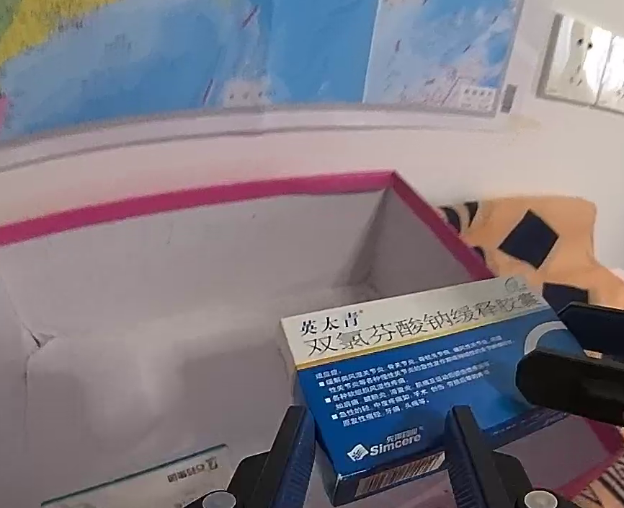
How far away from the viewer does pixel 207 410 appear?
26.5 centimetres

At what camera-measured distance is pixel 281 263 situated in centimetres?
33.6

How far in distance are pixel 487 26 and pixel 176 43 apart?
0.246m

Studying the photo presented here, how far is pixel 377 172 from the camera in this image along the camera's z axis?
0.314 metres

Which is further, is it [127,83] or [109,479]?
[127,83]

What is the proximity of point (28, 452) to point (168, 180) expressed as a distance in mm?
215

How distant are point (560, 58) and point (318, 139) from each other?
247mm

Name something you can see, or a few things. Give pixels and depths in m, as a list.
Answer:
- open pink storage box (193, 201): 0.284 m
- white carton (135, 483): 0.201 m

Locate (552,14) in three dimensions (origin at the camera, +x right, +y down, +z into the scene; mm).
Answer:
(209, -229, 322)

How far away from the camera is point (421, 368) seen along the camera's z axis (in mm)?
124

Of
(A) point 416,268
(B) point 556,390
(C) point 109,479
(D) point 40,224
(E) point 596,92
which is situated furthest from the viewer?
(E) point 596,92

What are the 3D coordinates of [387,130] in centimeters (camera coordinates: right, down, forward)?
(5.9, -10.3, 35.2)

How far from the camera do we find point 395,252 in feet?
1.072

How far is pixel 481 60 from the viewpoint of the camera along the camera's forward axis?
33.5cm

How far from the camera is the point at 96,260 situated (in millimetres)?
280

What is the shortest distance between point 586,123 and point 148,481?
51.2 cm

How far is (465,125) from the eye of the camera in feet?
1.211

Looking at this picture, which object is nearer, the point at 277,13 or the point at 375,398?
the point at 375,398
